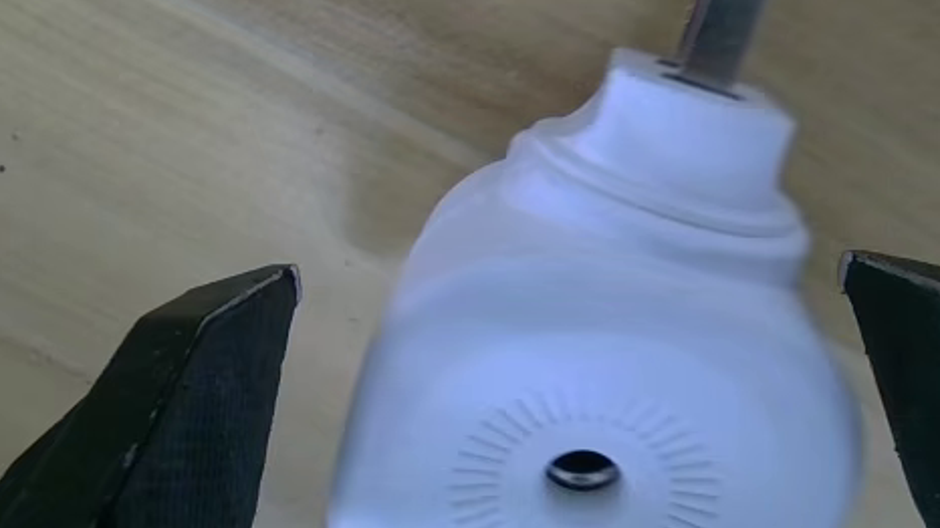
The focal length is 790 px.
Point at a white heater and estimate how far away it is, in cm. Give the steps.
Location: (600, 478)
Edge pixels: (416, 242), (835, 368)
Size in the image = √((835 - 416)² + (368 - 242)²) = 438 px
Real size ≈ 4.7 cm
Depth = focal length · real size / size in the image = 790 · 4.7 / 438 = 8.5 cm
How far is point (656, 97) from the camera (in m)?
0.081
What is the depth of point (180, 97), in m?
0.115
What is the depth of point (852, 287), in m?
0.098
